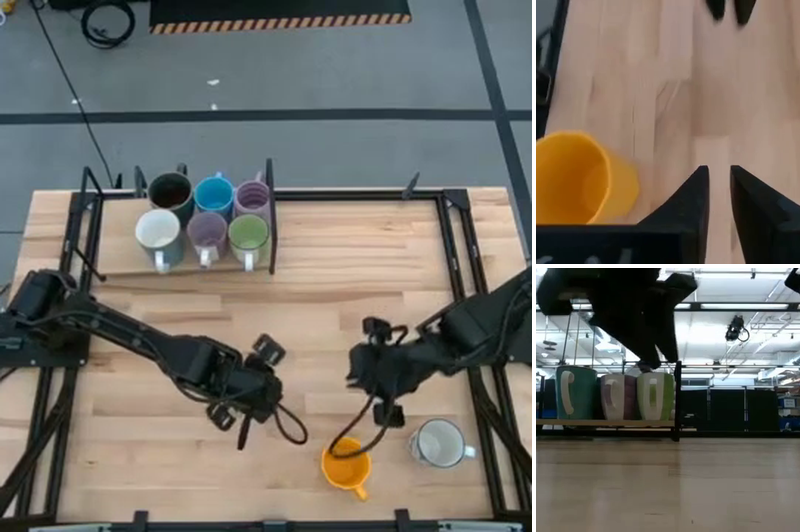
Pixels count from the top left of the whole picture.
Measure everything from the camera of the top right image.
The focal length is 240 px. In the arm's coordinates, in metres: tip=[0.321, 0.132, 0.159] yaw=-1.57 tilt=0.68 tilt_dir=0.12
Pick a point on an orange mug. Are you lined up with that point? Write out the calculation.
Orange mug: pixel (569, 180)
Going straight down, the gripper lands at: (724, 195)
Error right in the picture ≈ -0.165 m
Error up in the picture ≈ 0.014 m
Picture right, in the arm's axes = (cos(yaw), sin(yaw)) = (cos(-1.57), sin(-1.57)) = (0.001, -1.000)
Picture up, in the arm's axes = (-sin(yaw), cos(yaw)) = (1.000, 0.001)
Move = error right × picture right + error up × picture up = -0.165 × (0.001, -1.000) + 0.014 × (1.000, 0.001) = (0.014, 0.165) m
Goal = tip + move = (0.321, 0.132) + (0.014, 0.165) = (0.335, 0.297) m
Distance to move = √(0.014² + 0.165²) = 0.166 m
Lined up (within 0.02 m)? 0.166 ≥ 0.02, so no
